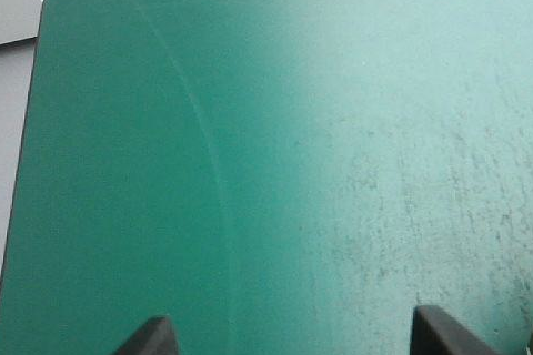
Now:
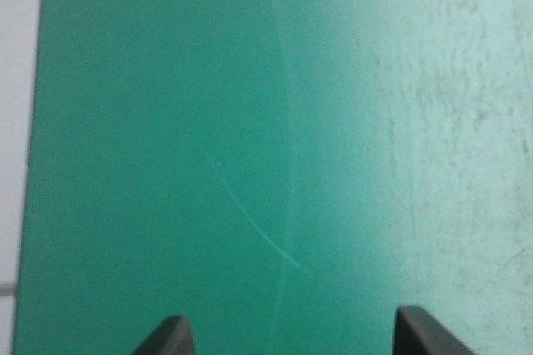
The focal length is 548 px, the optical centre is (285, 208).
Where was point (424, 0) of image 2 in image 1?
[335, 180]
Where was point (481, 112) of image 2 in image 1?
[382, 269]
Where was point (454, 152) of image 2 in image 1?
[363, 303]
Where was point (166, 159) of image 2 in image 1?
[117, 311]
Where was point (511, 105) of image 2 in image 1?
[405, 264]
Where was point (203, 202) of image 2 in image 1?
hidden
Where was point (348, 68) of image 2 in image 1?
[275, 232]
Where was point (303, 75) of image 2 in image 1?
[239, 238]
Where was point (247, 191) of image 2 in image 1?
[189, 339]
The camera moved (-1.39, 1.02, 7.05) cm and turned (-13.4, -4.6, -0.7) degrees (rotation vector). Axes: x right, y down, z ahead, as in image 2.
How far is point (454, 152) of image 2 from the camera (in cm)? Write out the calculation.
Match in image 1: (363, 303)
Lens distortion: small
With the camera's turn undone = (363, 303) rotated by (13.4, 4.6, 0.7) degrees = (407, 175)
Disparity in x = 407 - 454 = -47 px
Pixels from centre = 407 - 285 = 122 px
Depth = (focal length · move right - pixels from centre · move ahead) / disparity = (548 · (-1.39) - 122 · 7.05) / (-47) = (-761.72 - 860.1) / (-47) = -1621.82 / (-47) = 34.5 cm
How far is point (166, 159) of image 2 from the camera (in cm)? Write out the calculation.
Match in image 1: (117, 311)
Lens distortion: small
With the camera's turn undone = (117, 311) rotated by (13.4, 4.6, 0.7) degrees = (166, 179)
Disparity in y = 179 - 159 = 20 px
Pixels from centre = 179 - 208 = -29 px
Depth = (focal length · move down - pixels from centre · move ahead) / disparity = (548 · 1.02 - (-29) · 7.05) / 20 = (558.96 - (-204.45)) / 20 = 763.41 / 20 = 38.2 cm
